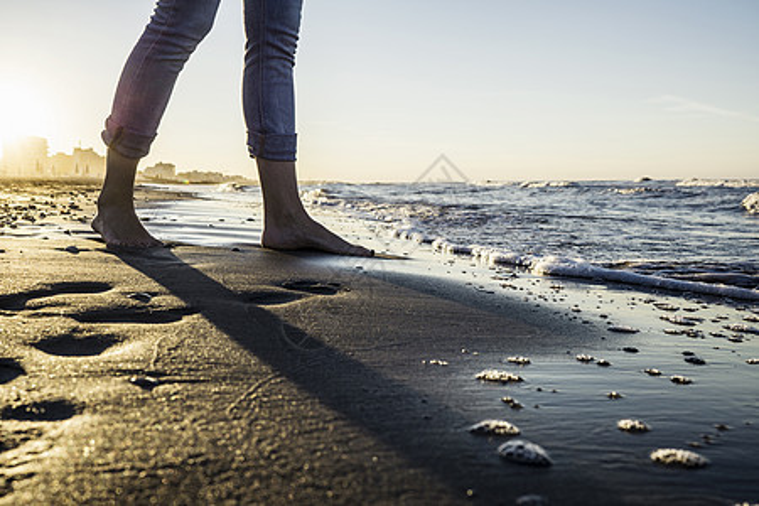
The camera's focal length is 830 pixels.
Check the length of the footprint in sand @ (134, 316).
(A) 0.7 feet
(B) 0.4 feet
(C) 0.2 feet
(A)
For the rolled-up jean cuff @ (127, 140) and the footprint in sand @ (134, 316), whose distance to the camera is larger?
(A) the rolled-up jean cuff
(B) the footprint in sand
(A)
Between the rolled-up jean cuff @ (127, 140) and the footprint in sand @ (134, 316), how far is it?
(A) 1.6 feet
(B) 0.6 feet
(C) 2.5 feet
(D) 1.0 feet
(C)
